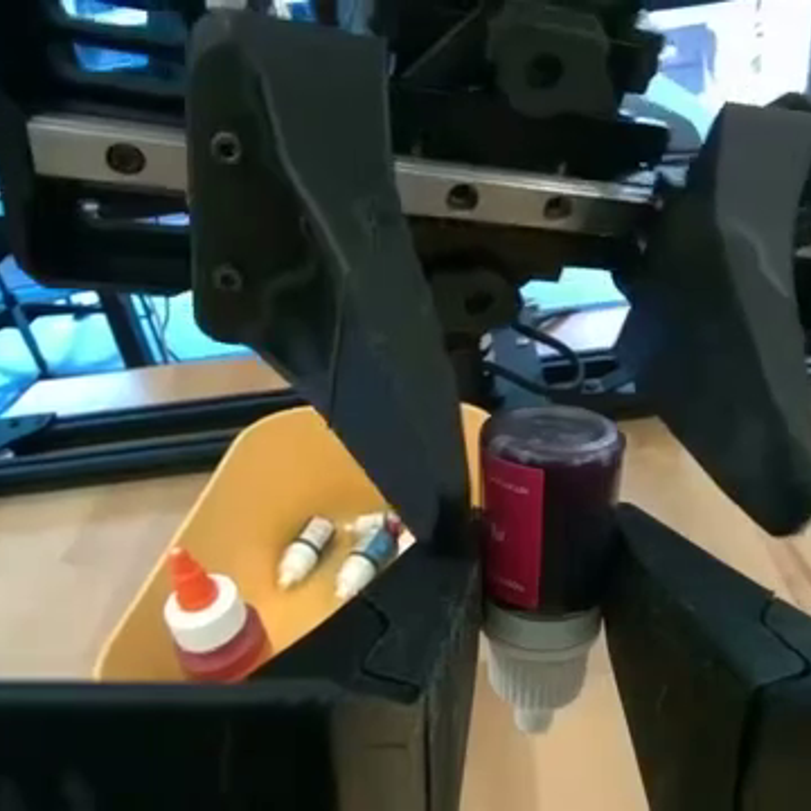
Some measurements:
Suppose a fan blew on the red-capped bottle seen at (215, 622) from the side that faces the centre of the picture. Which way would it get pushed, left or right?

Left.

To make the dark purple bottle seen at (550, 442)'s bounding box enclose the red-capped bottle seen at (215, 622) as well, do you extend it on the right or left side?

Left.

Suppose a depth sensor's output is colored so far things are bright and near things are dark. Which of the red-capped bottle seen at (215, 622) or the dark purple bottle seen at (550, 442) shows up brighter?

The red-capped bottle.

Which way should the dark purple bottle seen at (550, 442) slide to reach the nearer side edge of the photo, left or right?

Right.

